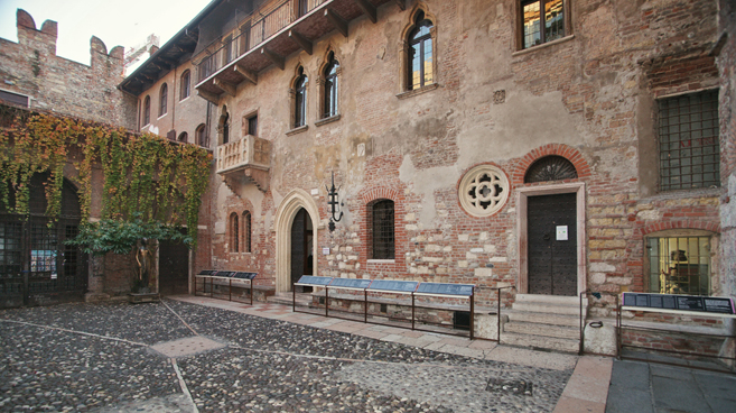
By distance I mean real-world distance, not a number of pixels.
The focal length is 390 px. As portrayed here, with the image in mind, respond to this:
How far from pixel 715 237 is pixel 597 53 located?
365 cm

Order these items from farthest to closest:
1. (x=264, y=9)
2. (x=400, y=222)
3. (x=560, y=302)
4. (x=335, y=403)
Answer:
(x=264, y=9) → (x=400, y=222) → (x=560, y=302) → (x=335, y=403)

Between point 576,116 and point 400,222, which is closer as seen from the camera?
point 576,116

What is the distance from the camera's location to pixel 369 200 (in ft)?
34.0

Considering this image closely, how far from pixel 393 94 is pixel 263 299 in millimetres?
7491

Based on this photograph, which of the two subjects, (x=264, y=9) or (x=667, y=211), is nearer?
(x=667, y=211)

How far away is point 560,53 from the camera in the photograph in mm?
7535

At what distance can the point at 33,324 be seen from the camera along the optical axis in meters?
8.80

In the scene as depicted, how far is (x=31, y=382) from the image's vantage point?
16.5 feet

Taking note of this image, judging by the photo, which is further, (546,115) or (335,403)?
(546,115)

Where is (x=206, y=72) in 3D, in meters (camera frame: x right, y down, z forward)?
(-6.55, -5.44, 15.84)

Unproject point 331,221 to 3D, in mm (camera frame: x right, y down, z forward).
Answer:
(-1043, 427, 11008)

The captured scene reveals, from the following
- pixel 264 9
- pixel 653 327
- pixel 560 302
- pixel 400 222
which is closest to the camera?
pixel 653 327

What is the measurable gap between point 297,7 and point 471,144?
8.12 m

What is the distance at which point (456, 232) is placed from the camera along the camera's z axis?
864 centimetres

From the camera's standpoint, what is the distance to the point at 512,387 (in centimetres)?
474

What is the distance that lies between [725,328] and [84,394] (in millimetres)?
8674

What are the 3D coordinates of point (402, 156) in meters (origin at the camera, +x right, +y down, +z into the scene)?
(0.86, -1.24, 9.70)

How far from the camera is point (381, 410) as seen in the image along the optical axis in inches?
164

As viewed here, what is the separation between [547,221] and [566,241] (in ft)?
1.69

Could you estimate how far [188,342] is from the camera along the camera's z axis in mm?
7172

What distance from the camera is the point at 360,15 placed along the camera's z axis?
10875 millimetres

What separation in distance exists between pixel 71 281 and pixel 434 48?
42.6 ft
